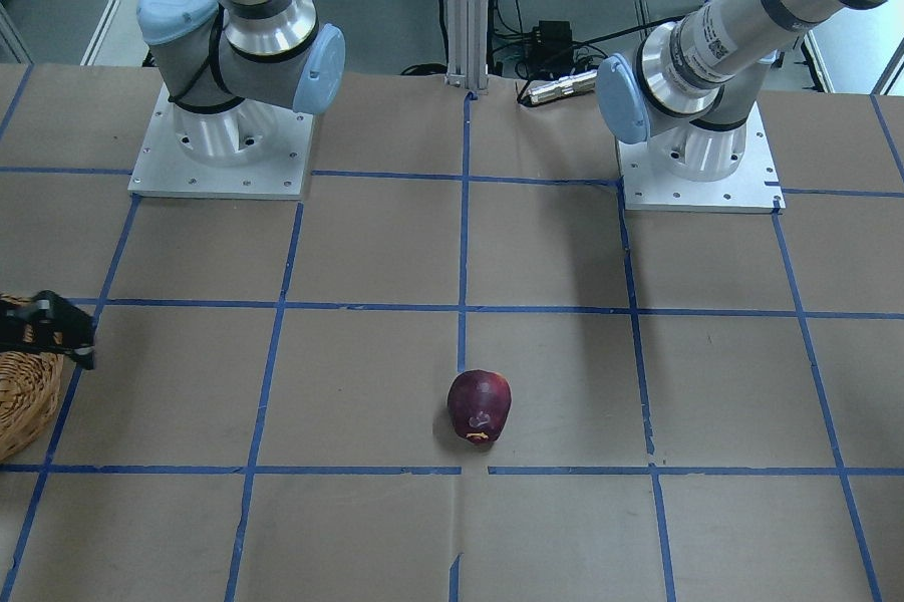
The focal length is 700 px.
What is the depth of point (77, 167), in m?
1.07
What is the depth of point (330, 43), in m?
0.90
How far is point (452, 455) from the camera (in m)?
0.86
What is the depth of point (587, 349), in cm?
94.6
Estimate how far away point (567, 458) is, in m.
0.87
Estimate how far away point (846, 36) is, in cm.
260.8
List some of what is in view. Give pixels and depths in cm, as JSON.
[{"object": "aluminium frame post", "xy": [466, 20], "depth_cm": 108.9}]
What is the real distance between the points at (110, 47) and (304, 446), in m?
2.06
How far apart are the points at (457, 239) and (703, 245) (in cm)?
36.9
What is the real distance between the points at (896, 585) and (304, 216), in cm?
92.1
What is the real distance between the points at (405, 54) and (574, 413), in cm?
179.7
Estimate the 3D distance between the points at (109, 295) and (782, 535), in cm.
92.6
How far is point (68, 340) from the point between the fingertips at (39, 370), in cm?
8.8
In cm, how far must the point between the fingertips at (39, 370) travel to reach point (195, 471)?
22.4
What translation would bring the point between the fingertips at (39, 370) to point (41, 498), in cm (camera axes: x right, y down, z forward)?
-10.0, 14.9, 15.0
